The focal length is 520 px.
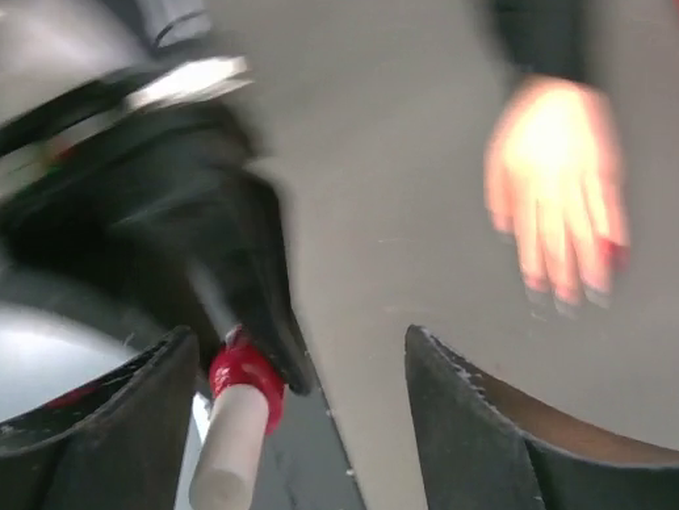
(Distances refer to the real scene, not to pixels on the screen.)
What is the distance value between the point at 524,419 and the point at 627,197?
40.2 centimetres

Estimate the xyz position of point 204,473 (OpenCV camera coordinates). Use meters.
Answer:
(-0.031, 0.050, 0.115)

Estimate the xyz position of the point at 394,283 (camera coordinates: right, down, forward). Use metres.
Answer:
(0.049, 0.025, 0.462)

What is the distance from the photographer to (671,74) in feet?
1.419

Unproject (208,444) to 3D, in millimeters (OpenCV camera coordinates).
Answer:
(-33, 47, 125)

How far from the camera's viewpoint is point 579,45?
0.424 metres

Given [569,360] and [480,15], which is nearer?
[569,360]

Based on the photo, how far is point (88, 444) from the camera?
0.236ft

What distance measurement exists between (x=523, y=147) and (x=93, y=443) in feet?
1.329

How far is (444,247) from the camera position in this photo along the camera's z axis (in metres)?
0.456

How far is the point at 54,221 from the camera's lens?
4.66 inches

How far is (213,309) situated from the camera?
0.189 meters

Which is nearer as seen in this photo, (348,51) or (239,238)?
(239,238)

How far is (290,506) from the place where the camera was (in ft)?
1.459

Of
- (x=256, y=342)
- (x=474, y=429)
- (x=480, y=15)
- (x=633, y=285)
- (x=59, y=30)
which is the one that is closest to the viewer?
(x=474, y=429)

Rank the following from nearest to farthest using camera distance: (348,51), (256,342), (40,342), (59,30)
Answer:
1. (59,30)
2. (256,342)
3. (348,51)
4. (40,342)

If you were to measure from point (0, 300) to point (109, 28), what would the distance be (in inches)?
2.73

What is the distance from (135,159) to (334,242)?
385 mm

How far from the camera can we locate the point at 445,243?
0.456 meters

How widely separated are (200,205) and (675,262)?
16.21 inches

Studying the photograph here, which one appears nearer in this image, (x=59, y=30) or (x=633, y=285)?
(x=59, y=30)

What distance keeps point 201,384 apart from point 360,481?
315 millimetres

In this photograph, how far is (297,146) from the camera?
514 millimetres
